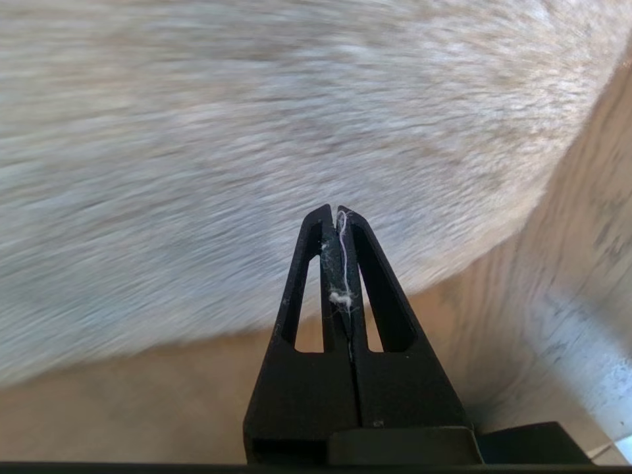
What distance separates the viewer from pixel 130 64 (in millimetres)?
139

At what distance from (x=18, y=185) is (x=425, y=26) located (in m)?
0.17

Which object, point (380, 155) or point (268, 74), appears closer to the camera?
point (268, 74)

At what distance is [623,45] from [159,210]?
24.7 centimetres

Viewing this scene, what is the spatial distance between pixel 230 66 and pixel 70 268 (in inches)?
4.47

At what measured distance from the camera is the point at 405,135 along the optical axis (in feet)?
0.65

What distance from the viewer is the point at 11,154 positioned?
0.15m

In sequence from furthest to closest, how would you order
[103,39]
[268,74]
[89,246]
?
1. [89,246]
2. [268,74]
3. [103,39]

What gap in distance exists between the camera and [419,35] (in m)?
0.17

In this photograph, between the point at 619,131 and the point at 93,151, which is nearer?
the point at 93,151

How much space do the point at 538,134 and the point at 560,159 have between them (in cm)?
4.2

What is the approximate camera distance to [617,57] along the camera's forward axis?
234 millimetres

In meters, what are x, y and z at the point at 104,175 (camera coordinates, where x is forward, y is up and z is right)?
(0.158, 0.023, -0.079)

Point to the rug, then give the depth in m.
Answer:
[205, 164], 0.169 m

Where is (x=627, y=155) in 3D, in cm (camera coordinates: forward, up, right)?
(30.6, 5.7, 21.5)

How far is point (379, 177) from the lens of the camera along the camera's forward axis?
203 millimetres

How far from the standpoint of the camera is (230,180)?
0.577ft

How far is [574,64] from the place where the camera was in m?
0.22
